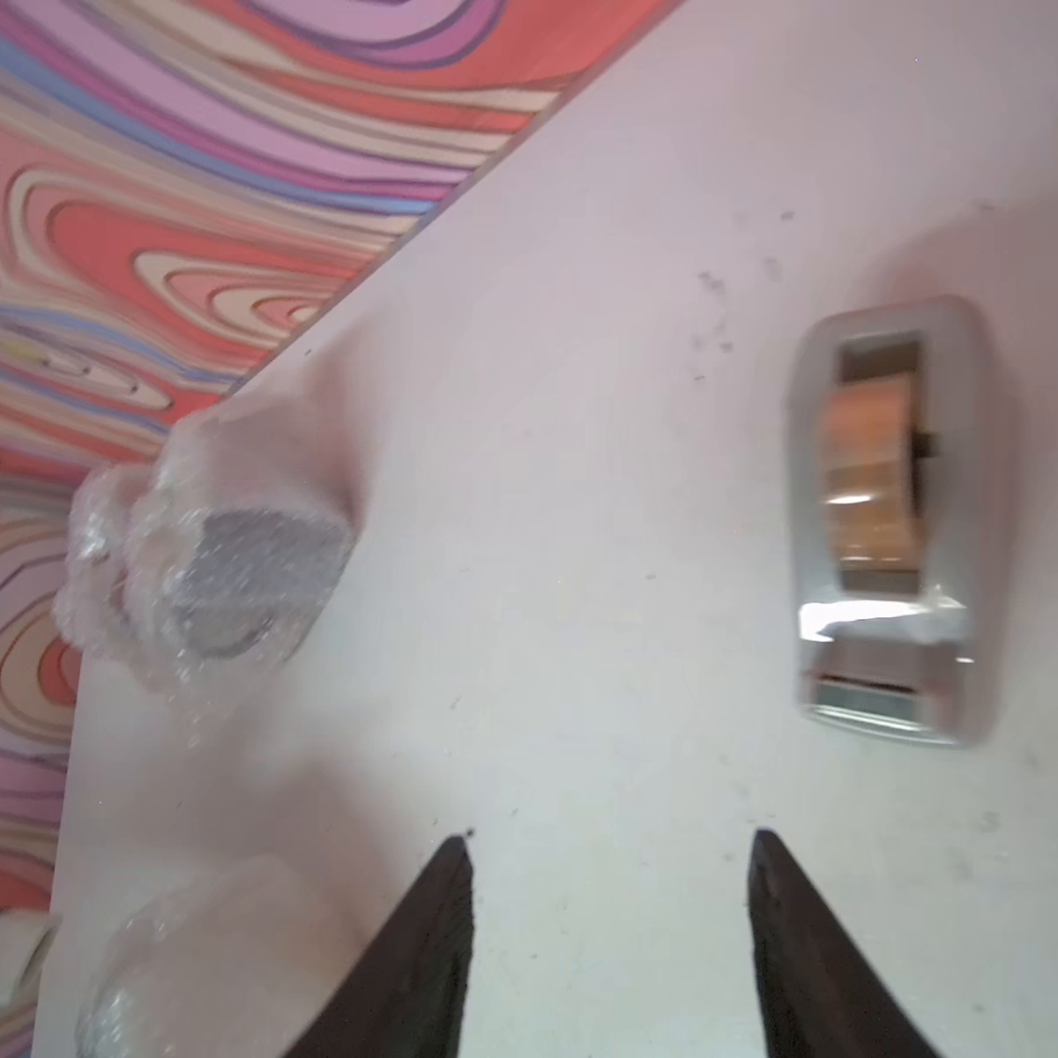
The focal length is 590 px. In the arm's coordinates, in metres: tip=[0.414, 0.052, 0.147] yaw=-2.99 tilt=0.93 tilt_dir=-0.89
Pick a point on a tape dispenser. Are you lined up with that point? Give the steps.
Tape dispenser: at (890, 522)
Where the gripper would land, going straight down: (841, 794)
Gap right in the picture ~ 0.035 m
Gap up in the picture ~ 0.070 m
Picture right, in the arm's axes = (cos(yaw), sin(yaw)) = (cos(-2.99), sin(-2.99)) = (-0.989, -0.151)
Picture up, in the arm's axes = (-sin(yaw), cos(yaw)) = (0.151, -0.989)
Move = gap right * picture right + gap up * picture up = 0.035 * (-0.989, -0.151) + 0.070 * (0.151, -0.989) = (-0.024, -0.075) m
New position = tip + move = (0.414, 0.052) + (-0.024, -0.075) = (0.390, -0.023) m
Length of the move = sqrt((-0.024)**2 + (-0.075)**2) = 0.079 m
Lined up (within 0.02 m)? 0.079 >= 0.02, so no
